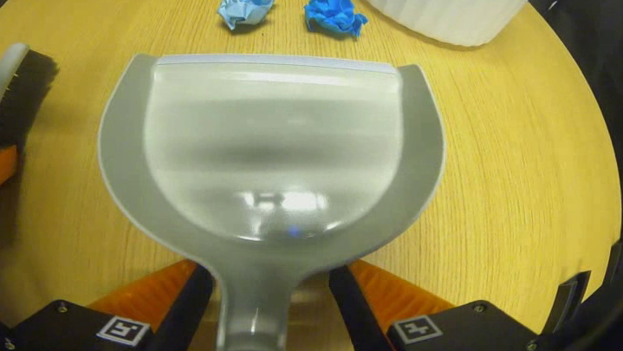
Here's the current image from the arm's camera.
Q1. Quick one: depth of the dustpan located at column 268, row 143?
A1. 16.5 centimetres

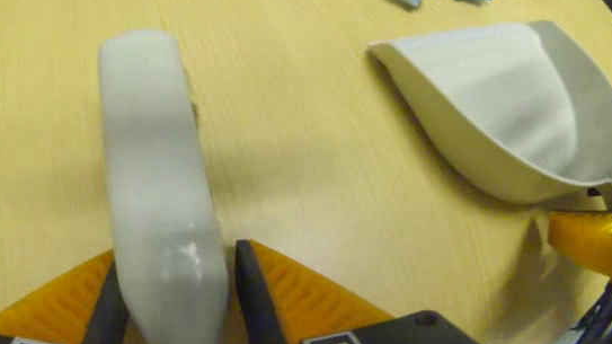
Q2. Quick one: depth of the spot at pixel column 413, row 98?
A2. 20.2 centimetres

